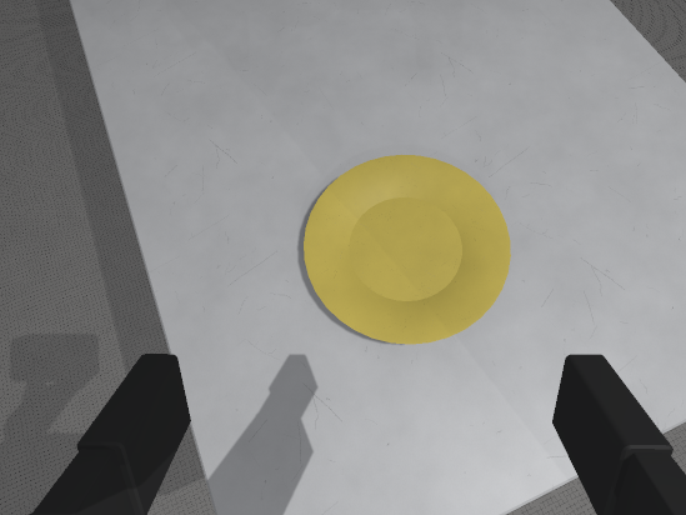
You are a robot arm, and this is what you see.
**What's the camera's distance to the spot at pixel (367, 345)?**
Around 13.7 inches.

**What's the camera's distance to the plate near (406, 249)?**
Around 14.6 inches.

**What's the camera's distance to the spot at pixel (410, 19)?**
Around 18.4 inches.

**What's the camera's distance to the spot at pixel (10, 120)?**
Around 59.2 inches.

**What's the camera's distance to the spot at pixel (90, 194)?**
Around 54.4 inches.

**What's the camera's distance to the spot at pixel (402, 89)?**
Around 17.1 inches.

